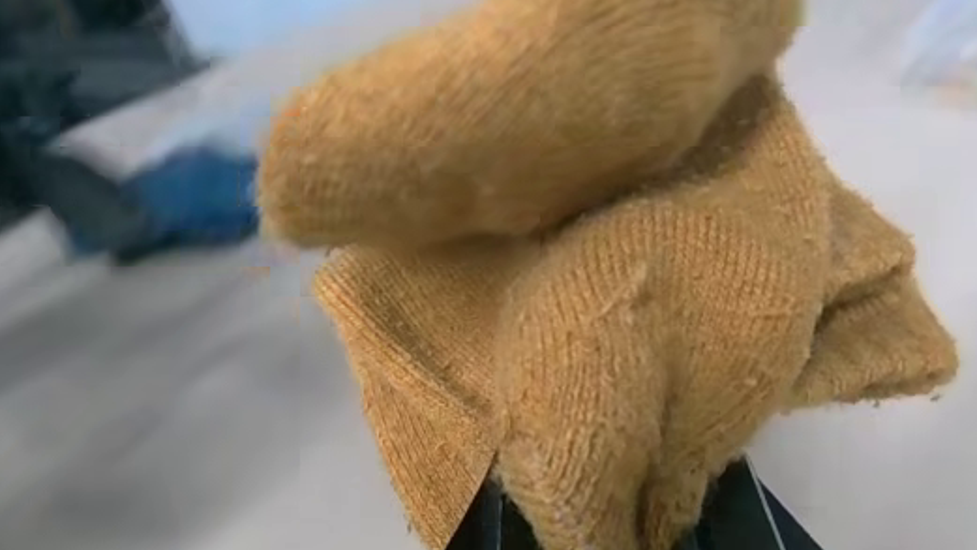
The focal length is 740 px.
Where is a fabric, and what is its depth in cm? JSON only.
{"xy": [604, 261], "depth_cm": 7.0}
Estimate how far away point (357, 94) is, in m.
0.064
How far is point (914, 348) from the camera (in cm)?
8.5
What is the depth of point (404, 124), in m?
0.064
